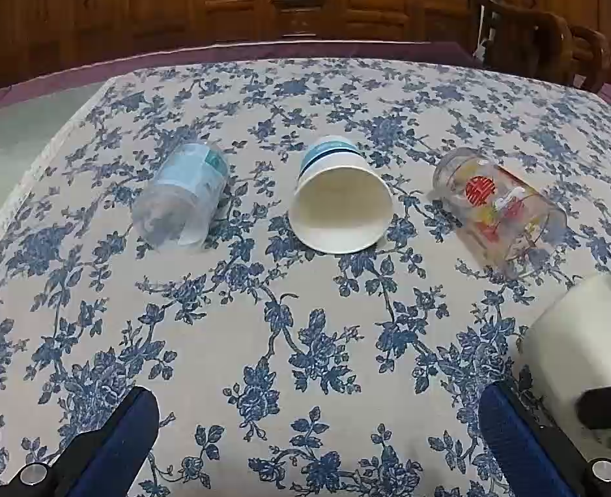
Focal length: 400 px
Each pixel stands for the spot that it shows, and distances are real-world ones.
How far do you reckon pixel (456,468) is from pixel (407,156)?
The 3D distance between pixel (456,468) and pixel (407,156) comes to 30.6 centimetres.
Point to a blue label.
(195,167)
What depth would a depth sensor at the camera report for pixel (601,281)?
From where the picture was taken, pixel (601,281) is about 16.1 centimetres away.
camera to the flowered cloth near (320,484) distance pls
The range from the camera to the flowered cloth near (320,484) is 17.4 centimetres.
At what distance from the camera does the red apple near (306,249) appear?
I can't spot any red apple.
